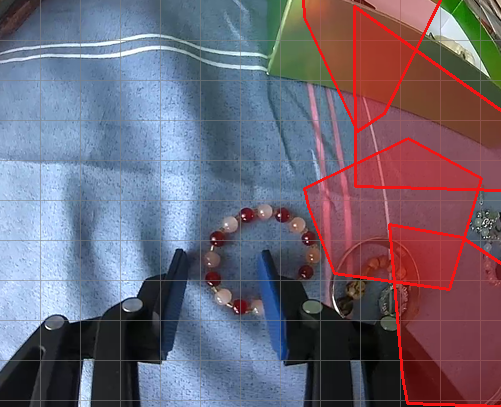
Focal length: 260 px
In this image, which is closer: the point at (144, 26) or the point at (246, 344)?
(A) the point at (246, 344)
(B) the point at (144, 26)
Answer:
A
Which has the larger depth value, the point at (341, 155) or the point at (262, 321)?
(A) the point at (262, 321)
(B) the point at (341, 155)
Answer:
B
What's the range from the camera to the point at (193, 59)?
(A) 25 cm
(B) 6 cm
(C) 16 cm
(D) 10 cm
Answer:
C
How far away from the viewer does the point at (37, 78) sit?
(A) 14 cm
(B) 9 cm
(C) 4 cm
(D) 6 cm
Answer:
A
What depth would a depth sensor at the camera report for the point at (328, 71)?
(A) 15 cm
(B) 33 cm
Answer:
A
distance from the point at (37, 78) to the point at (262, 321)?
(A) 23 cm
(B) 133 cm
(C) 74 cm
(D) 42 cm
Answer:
A
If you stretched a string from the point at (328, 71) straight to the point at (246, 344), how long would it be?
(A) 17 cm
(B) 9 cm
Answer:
A
